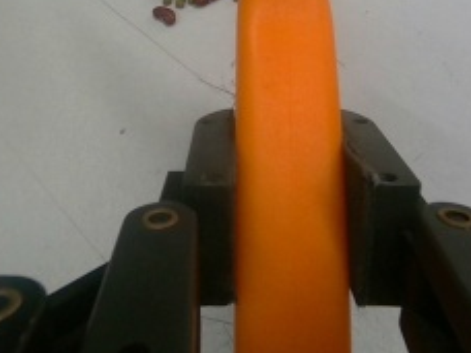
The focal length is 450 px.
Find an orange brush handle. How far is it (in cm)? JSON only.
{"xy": [292, 257], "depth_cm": 8.2}
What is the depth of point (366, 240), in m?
0.077
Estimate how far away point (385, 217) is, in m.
0.076
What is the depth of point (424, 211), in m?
0.073
